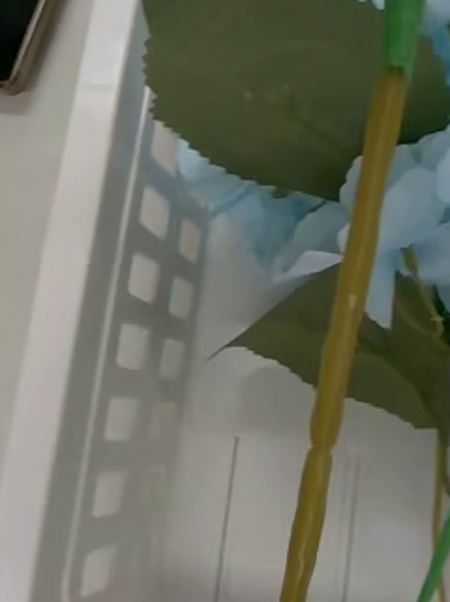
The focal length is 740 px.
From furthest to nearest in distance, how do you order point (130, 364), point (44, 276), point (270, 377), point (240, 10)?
1. point (270, 377)
2. point (130, 364)
3. point (44, 276)
4. point (240, 10)

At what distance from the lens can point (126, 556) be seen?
0.281 m

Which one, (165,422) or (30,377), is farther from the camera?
(165,422)

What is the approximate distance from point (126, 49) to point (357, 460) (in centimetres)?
18.4

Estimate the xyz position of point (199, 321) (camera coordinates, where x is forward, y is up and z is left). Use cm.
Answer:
(33.0, -0.9, 1.1)

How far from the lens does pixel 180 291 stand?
30.9cm

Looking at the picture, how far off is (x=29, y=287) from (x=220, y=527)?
0.147 meters

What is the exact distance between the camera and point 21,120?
381 millimetres

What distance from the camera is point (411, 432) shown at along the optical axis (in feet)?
0.994

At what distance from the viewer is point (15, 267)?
36.6 cm

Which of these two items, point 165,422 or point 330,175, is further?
point 165,422

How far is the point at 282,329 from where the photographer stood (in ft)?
0.888

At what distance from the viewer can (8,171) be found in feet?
1.238

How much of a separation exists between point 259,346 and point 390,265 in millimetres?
71

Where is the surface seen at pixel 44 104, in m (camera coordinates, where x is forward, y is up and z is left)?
(0.380, 0.102, 0.093)

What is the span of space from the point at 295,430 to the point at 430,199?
0.433 ft

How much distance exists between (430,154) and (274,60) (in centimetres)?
5.5

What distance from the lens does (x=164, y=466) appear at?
30.8cm

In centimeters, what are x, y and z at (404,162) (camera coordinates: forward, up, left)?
(22.7, 4.4, -5.6)

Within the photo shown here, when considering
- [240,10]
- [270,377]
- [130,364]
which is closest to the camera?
[240,10]

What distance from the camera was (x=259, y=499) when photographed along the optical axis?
0.309m

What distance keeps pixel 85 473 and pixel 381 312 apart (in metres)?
0.108

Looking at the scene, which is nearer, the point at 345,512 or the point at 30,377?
the point at 30,377
